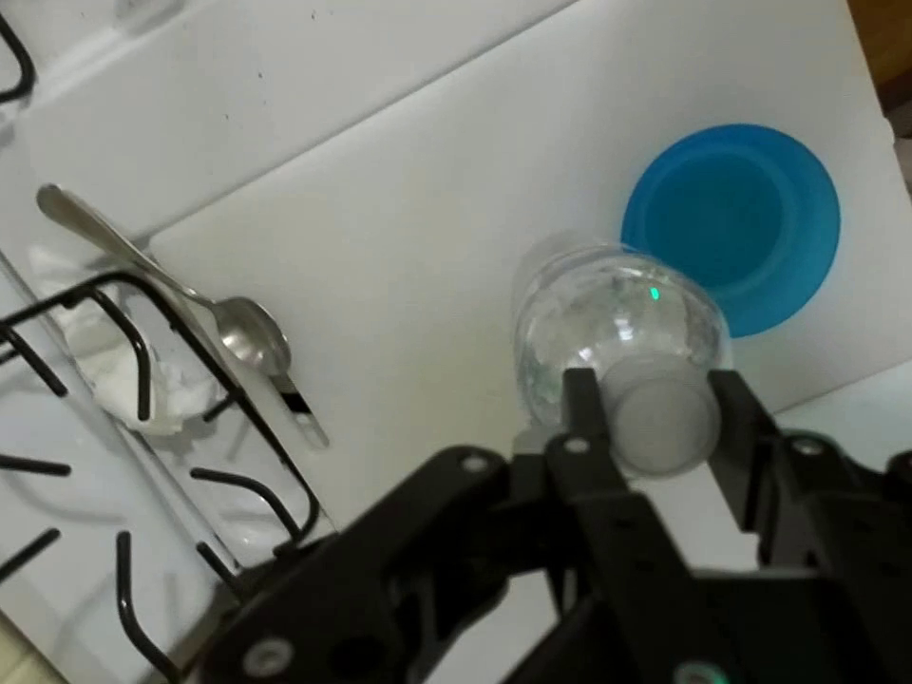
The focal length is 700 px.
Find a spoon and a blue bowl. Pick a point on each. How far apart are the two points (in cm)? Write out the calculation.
Spoon: at (248, 331), depth ~ 44.7 cm
Blue bowl: at (733, 215), depth ~ 43.1 cm
Difference across the image ~ 31.5 cm
Depth difference = 44.7 - 43.1 = 1.6 cm
Straight-line distance = sqrt(difference across the image**2 + depth difference**2) = sqrt(31.5**2 + 1.6**2) = 31.5 cm
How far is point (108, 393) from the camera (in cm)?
46.9
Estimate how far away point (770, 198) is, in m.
0.423
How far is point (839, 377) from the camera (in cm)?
46.5
